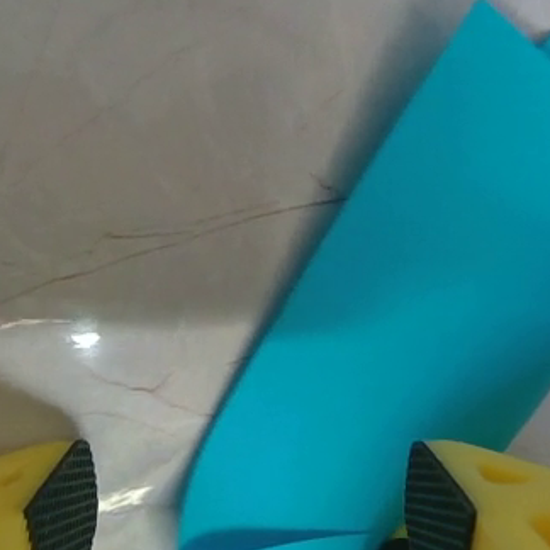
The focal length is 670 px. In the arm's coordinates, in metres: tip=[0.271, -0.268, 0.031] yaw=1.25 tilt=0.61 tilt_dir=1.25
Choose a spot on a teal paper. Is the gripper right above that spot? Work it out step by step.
Teal paper: pixel (508, 211)
Going straight down, the gripper lands at: (194, 416)
Error right in the image ≈ 0.068 m
Error up in the image ≈ 0.017 m
Image right, in the arm's axes = (cos(yaw), sin(yaw)) = (cos(1.25), sin(1.25)) = (0.315, 0.949)
Image up, in the arm's axes = (-sin(yaw), cos(yaw)) = (-0.949, 0.315)
Move = error right × image right + error up × image up = 0.068 × (0.315, 0.949) + 0.017 × (-0.949, 0.315) = (0.005, 0.070) m
New position = tip + move = (0.271, -0.268) + (0.005, 0.070) = (0.276, -0.198) m
Distance to move = √(0.005² + 0.070²) = 0.070 m
Lined up (within 0.02 m)? 0.070 ≥ 0.02, so no
